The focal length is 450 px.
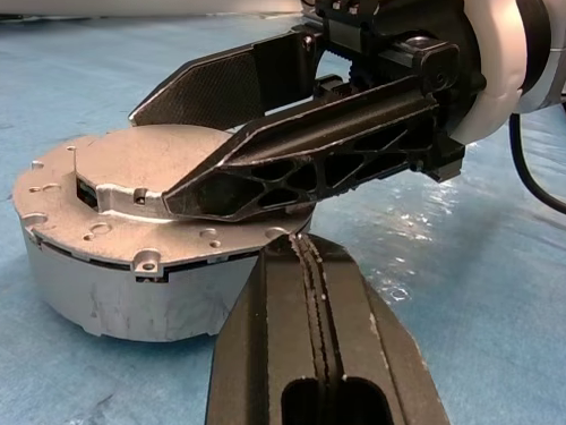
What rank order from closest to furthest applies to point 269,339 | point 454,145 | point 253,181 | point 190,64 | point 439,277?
point 269,339
point 253,181
point 454,145
point 190,64
point 439,277

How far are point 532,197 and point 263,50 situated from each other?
0.636 feet

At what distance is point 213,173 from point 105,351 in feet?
0.20

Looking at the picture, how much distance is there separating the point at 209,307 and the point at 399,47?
0.09 metres

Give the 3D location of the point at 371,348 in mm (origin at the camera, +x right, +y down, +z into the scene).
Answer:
(13, 20, 65)

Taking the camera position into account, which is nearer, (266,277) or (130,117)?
(266,277)

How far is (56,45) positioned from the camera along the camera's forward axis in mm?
482

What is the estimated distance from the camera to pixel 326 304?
0.237 feet

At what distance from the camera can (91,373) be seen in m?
0.12

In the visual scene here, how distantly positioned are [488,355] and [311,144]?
0.10 meters

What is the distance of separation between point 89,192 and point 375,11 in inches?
3.80

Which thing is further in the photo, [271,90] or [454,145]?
[271,90]

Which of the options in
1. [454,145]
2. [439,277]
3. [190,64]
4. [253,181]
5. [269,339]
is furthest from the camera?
[439,277]

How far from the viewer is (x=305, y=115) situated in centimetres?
11.5

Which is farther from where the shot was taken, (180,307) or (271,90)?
(271,90)

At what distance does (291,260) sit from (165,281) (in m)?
0.04

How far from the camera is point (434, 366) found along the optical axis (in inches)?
5.53

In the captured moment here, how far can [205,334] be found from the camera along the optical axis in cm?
13.8

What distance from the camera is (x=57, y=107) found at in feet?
1.01

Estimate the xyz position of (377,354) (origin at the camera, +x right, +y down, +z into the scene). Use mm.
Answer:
(14, 20, 64)

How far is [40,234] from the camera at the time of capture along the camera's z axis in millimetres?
113

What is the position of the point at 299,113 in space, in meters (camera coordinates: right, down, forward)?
(0.004, -0.025, 0.115)

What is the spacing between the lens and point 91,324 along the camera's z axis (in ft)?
0.40
